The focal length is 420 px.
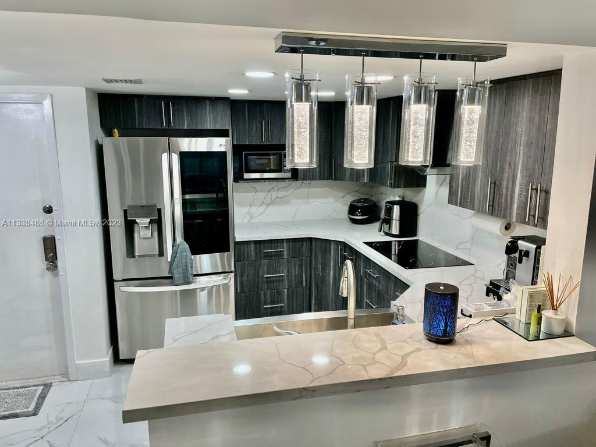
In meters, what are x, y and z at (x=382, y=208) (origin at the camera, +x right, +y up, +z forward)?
(0.92, 0.16, 4.57)

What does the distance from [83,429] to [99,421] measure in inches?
4.1

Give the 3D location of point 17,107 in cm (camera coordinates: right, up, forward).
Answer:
(-195, 81, 294)

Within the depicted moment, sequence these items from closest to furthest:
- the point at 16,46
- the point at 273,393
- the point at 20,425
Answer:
1. the point at 273,393
2. the point at 16,46
3. the point at 20,425

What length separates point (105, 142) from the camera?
312 cm

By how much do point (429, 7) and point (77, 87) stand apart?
2.76 meters

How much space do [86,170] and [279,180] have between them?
5.80 feet

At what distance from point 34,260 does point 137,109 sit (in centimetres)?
140

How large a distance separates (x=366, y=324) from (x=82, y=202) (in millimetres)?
2234

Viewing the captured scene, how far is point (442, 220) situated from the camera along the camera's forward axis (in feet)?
11.9

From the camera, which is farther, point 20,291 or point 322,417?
point 20,291

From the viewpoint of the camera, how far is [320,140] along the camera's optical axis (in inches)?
166

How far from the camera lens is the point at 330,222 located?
181 inches

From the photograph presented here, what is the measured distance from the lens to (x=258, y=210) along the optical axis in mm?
4488

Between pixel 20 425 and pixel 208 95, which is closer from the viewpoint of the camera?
pixel 20 425

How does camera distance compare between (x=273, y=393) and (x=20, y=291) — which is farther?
(x=20, y=291)

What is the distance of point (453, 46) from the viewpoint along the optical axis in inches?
56.6

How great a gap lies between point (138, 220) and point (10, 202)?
2.87ft

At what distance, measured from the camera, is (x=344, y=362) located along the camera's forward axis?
4.74ft

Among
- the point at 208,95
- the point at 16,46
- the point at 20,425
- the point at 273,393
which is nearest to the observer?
the point at 273,393

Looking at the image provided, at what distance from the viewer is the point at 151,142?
3.21 metres

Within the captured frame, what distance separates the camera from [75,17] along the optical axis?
4.08ft

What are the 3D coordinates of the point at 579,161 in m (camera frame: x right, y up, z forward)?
(1.09, 0.24, 1.63)
